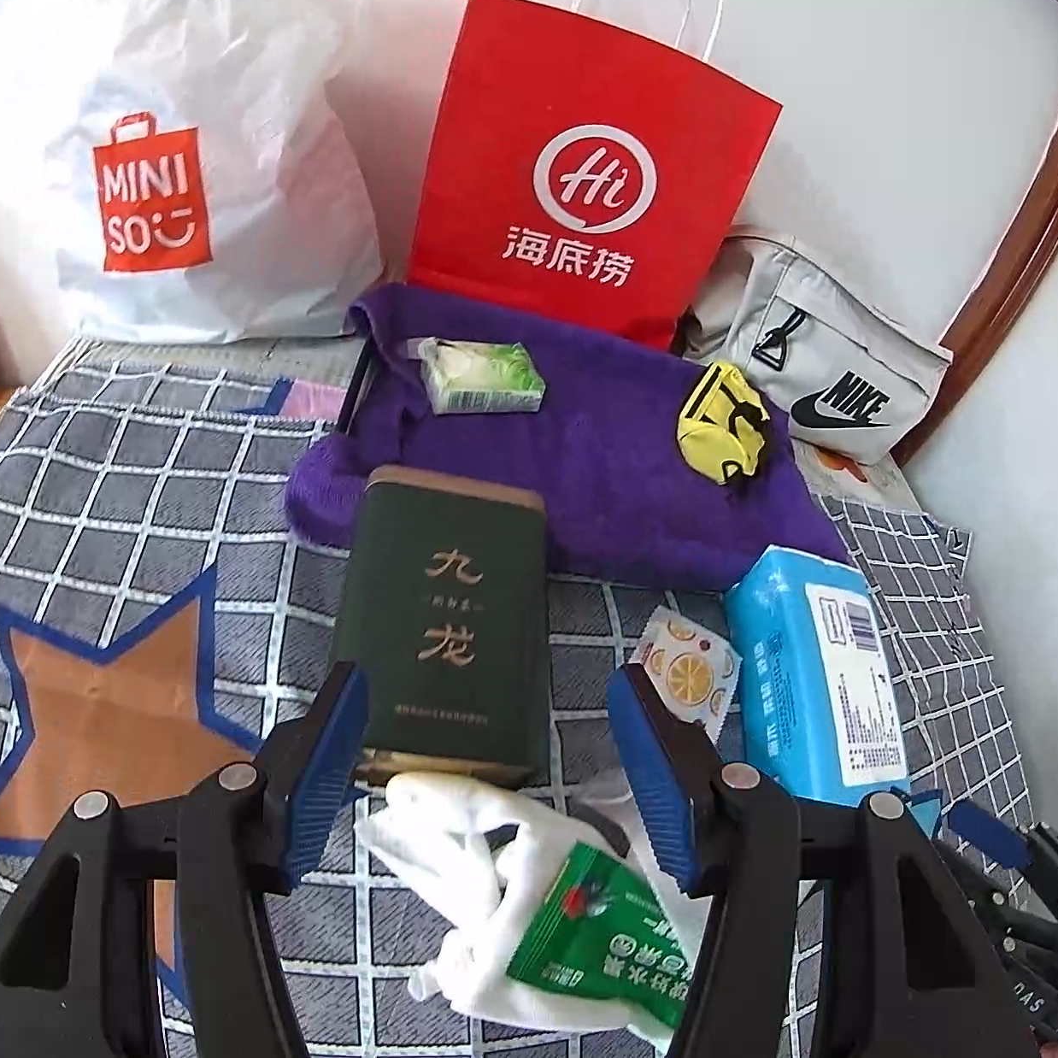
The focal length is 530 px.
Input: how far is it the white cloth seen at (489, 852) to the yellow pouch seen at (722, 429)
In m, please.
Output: 0.319 metres.
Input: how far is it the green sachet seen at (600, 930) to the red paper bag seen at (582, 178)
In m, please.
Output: 0.412 metres.
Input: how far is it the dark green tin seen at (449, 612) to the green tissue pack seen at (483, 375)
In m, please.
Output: 0.190 metres.
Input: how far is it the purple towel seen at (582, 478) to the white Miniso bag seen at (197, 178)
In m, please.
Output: 0.296 metres.
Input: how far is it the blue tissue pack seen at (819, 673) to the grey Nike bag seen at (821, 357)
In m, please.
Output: 0.319 metres.
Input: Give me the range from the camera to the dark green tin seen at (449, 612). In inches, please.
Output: 7.3 inches.
